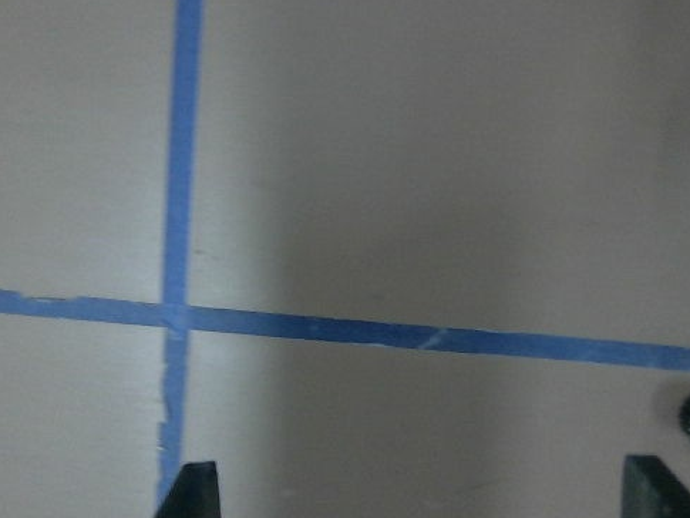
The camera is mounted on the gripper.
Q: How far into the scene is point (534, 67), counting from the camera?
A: Point (534, 67) is at a depth of 23.6 centimeters.
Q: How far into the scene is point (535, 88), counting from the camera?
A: Point (535, 88) is at a depth of 23.8 centimeters.
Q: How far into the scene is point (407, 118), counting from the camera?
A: Point (407, 118) is at a depth of 24.4 centimeters.
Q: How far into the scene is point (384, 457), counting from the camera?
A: Point (384, 457) is at a depth of 27.5 centimeters.
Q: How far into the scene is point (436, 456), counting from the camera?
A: Point (436, 456) is at a depth of 27.3 centimeters.
